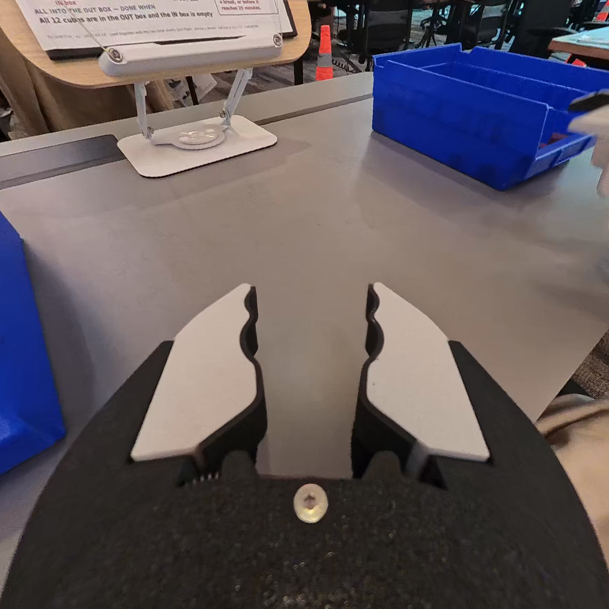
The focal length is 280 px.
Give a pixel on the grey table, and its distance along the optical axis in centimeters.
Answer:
(306, 225), 33.0 centimeters

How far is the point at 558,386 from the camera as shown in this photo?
0.650ft

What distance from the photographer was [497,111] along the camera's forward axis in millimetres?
323

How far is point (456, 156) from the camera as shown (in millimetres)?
396

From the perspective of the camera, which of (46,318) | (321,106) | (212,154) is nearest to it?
(46,318)

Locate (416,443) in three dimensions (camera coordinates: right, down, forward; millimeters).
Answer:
(25, 31, 61)

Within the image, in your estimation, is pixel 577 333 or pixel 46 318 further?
pixel 46 318

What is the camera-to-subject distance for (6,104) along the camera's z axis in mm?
2768

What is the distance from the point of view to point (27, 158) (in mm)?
451

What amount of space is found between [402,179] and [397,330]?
0.374 m

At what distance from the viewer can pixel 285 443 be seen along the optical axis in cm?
18.0

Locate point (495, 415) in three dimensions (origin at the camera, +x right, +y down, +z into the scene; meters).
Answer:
(0.046, 0.027, 0.066)

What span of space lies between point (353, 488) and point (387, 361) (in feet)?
0.128

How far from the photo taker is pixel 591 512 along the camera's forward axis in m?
0.213

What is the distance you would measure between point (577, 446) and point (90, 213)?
1.855ft

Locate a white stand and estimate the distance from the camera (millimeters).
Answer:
(196, 141), 458 millimeters

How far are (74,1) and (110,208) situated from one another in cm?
18.9

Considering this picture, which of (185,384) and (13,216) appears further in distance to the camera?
(13,216)

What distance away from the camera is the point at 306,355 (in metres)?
0.221
